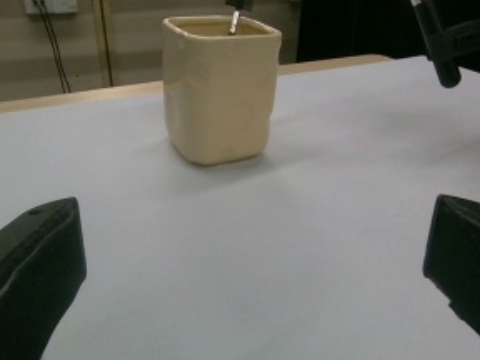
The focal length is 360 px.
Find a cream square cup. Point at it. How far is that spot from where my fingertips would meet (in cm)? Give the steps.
Where the fingertips would meet: at (249, 210), depth ≈ 11.4 cm
Cream square cup: at (219, 65), depth ≈ 26.3 cm
Forward = object depth - fingertip depth = 26.3 - 11.4 = 14.9 cm
Right of the fingertips ≈ -0.9 cm
Down from the fingertips ≈ -9.5 cm
Distance = sqrt(forward^2 + right^2 + down^2) = sqrt(14.9^2 + (-0.9)^2 + (-9.5)^2) = 17.7 cm
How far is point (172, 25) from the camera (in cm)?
27.9
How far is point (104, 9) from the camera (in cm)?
136.2
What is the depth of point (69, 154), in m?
0.326
